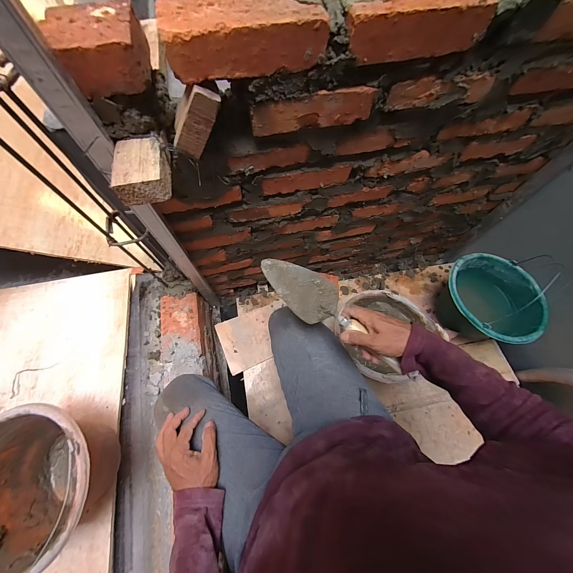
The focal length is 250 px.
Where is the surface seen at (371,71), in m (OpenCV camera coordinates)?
(0.116, -0.292, 0.335)

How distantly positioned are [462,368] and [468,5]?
449mm

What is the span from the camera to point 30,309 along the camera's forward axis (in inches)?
27.10

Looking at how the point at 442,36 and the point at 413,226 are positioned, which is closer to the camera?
the point at 442,36

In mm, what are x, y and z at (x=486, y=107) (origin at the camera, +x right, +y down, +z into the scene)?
(346, -311, 428)

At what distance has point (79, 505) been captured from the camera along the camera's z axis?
0.395 meters

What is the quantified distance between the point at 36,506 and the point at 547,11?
1158 mm

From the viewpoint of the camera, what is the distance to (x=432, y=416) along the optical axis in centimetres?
73.4

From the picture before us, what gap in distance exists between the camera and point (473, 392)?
0.338 meters

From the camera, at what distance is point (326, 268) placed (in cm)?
89.2

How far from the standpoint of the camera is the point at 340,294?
894 millimetres

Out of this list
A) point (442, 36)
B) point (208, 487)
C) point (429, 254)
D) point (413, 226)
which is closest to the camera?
point (442, 36)

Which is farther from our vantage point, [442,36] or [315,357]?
[315,357]

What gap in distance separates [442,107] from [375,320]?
0.367 m

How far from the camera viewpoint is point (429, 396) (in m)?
0.755

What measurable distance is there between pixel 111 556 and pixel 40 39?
0.829 meters

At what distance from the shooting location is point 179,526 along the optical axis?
14.22 inches

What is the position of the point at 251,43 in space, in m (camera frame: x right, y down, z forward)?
(-0.040, -0.272, 0.276)

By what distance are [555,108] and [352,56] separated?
0.458 meters

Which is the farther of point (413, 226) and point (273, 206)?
point (413, 226)

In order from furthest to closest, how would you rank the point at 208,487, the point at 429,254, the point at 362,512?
the point at 429,254 > the point at 208,487 > the point at 362,512

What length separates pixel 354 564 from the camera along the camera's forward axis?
0.197 meters

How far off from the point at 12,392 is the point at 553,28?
1229 millimetres
